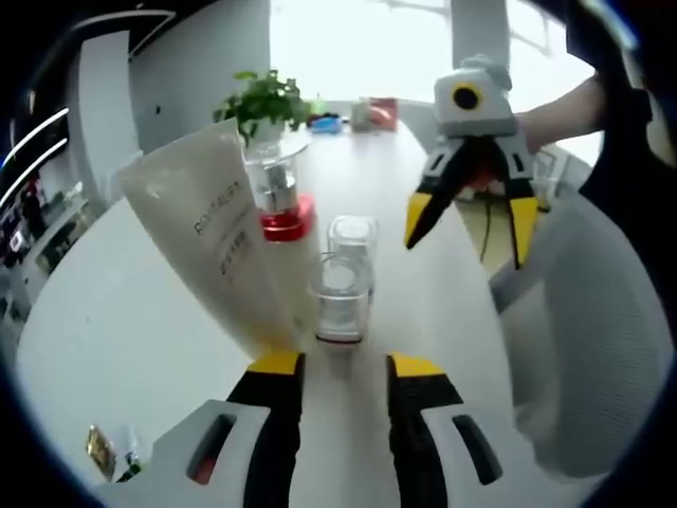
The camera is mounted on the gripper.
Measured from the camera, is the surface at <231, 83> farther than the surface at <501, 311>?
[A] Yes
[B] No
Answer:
[A]
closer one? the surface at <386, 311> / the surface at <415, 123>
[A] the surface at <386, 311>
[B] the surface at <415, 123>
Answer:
[A]
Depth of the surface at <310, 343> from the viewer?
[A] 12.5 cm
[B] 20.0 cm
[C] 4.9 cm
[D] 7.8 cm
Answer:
[B]
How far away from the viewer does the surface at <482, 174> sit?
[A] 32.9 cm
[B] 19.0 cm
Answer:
[B]
